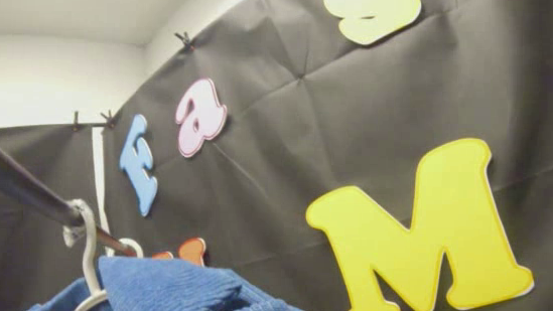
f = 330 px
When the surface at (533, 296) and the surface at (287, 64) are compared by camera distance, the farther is the surface at (287, 64).
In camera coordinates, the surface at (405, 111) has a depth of 0.542m.
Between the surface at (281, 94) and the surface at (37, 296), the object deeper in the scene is the surface at (37, 296).
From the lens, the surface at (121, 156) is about 1.156m away.
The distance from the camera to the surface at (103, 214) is 1.153m.
